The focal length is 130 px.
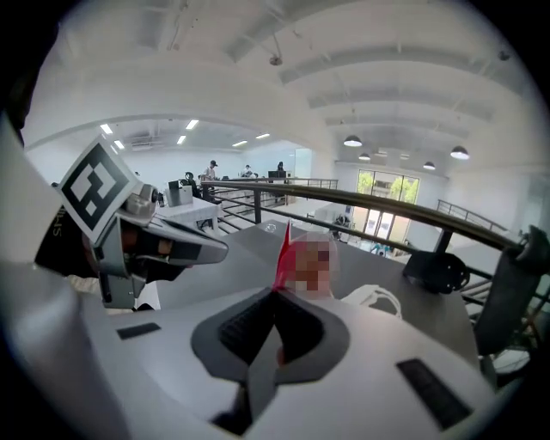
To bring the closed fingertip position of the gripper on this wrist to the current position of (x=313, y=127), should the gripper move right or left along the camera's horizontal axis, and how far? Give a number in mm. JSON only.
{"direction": "right", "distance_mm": 1322}

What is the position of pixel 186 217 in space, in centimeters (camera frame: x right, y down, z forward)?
(-94.2, -4.4, 121.2)

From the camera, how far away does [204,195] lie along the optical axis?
6.779 ft

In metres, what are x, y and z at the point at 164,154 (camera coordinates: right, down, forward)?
(-4.710, -2.864, 4.099)

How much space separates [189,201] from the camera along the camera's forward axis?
5.108 ft

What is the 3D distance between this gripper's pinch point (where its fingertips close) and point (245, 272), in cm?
39.5

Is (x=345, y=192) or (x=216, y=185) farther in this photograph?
(x=216, y=185)

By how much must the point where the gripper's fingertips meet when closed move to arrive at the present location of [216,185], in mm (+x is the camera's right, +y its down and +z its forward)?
(-852, -580, 1615)

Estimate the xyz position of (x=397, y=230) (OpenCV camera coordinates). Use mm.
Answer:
(5688, 407, 4784)

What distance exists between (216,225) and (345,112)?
16.724 ft

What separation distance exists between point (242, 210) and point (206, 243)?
317.1 centimetres

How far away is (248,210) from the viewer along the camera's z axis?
3143 millimetres

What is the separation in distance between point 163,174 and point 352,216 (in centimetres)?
942.8

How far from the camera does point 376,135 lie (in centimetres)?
385.5

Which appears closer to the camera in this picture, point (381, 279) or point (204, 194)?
point (381, 279)

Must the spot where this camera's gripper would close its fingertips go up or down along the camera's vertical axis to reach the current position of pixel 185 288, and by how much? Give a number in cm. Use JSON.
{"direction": "down", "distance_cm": 17.1}

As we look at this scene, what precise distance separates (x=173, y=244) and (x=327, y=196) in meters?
0.80

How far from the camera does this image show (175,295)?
12.77 inches

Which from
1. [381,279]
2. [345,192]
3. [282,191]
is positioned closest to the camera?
[381,279]

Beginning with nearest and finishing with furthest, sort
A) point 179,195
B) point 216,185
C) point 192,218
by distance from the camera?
point 192,218, point 179,195, point 216,185

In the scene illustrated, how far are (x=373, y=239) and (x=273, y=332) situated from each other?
2.372ft

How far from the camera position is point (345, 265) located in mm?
504

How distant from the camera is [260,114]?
2440mm

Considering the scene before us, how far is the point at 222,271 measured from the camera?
0.46 meters

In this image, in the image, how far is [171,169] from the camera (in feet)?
14.81

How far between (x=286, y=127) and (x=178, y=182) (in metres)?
3.16

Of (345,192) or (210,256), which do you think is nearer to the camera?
(210,256)
